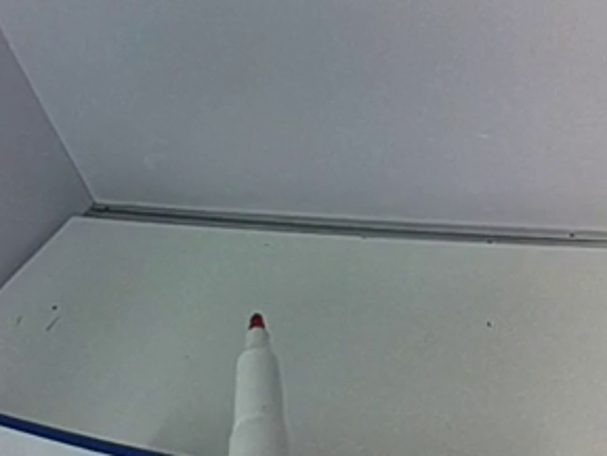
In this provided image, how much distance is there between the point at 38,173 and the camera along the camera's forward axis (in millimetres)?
981

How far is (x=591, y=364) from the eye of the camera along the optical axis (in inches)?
20.07

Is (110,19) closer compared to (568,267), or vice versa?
(568,267)

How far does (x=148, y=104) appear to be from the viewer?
84.6 centimetres

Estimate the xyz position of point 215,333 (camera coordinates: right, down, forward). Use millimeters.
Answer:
(-85, 102, 694)

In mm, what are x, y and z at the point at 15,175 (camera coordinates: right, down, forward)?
(-399, -69, 949)

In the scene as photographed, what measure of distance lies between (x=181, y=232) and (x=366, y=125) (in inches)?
11.21

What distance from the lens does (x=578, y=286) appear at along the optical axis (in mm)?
576

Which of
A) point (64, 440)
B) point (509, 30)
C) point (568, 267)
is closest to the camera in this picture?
point (64, 440)

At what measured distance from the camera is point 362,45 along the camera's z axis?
642 millimetres

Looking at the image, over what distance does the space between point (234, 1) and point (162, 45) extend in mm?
129

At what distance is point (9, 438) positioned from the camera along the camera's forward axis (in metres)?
0.362

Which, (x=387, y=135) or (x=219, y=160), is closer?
(x=387, y=135)

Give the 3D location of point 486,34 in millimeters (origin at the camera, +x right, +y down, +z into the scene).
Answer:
(153, -158, 572)

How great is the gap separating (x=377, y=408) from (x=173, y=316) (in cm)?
27.0

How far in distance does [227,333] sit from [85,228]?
14.69 inches

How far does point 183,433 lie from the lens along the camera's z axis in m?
0.597

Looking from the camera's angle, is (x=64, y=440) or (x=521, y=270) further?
(x=521, y=270)

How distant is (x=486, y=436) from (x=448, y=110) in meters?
0.293

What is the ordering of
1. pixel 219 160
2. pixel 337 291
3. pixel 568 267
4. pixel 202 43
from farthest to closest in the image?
pixel 219 160
pixel 202 43
pixel 337 291
pixel 568 267

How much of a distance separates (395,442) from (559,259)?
221 millimetres

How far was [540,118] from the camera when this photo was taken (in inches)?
23.53

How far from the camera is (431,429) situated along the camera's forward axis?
51.8 cm
